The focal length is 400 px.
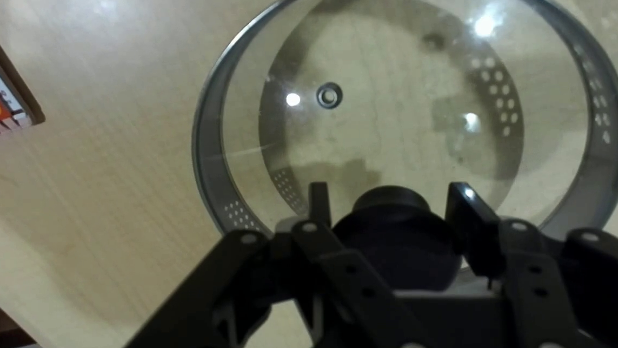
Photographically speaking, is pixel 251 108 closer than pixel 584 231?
No

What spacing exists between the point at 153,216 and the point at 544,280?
0.276 m

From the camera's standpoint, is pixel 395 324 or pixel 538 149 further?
pixel 538 149

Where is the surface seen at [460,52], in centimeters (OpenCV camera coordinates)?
(7.8, -6.3, 20.2)

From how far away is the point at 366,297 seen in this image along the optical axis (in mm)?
87

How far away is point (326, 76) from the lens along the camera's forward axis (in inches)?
8.44

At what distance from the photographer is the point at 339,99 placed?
0.219m

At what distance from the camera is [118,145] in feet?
0.911

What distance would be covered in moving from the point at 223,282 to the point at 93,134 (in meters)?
0.224

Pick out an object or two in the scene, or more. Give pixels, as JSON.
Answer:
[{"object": "round metal-rimmed clear-glass pan lid", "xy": [403, 103]}]

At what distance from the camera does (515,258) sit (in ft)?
0.332

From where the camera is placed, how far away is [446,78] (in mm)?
208

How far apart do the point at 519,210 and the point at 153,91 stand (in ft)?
0.785

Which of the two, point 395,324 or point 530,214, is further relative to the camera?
point 530,214

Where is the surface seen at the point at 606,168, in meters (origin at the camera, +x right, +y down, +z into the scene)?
(0.157, -0.003, 0.205)

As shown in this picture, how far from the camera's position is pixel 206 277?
0.329 feet

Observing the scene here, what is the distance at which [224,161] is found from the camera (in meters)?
0.238

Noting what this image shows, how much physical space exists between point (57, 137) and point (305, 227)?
236 millimetres
